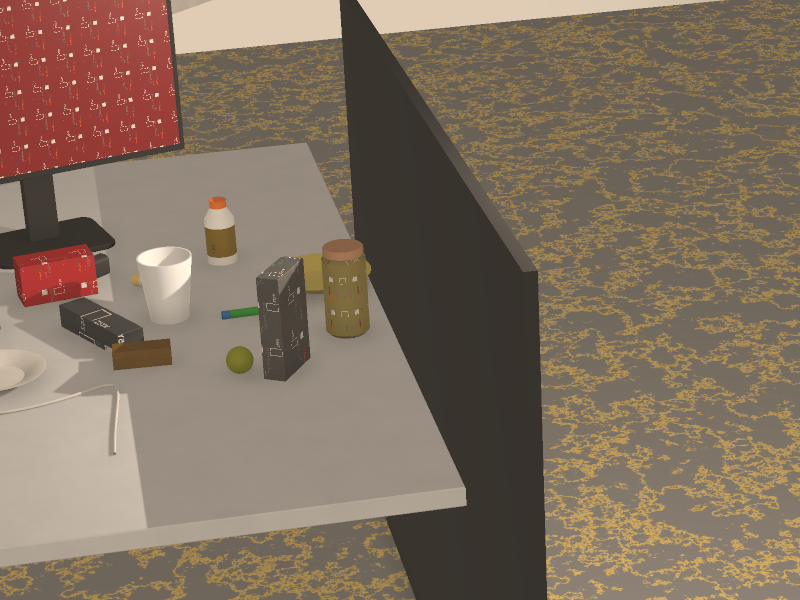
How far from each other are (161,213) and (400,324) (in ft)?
1.64

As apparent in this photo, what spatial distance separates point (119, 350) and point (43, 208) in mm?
610

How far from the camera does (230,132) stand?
7.01 m

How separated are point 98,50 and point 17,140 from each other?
0.708 feet

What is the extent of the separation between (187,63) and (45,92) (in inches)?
160.30

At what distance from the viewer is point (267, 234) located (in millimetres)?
3859

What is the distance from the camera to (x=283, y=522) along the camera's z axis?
2.88 meters

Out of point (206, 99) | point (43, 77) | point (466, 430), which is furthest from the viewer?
point (206, 99)

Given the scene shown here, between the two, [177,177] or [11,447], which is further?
[177,177]

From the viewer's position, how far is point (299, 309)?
3279mm

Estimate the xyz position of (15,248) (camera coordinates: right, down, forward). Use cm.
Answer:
(-69.6, -9.3, 383.1)

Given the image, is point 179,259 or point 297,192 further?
point 297,192

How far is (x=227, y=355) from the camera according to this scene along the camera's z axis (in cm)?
328.3

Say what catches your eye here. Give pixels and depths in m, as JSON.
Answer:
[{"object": "box", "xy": [55, 275], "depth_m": 3.594}]

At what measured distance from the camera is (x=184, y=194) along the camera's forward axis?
408.6 cm

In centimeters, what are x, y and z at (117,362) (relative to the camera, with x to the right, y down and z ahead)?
(-44.4, 9.8, 332.7)

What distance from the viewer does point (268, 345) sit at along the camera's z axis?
127.75 inches

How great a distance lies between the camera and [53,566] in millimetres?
4367
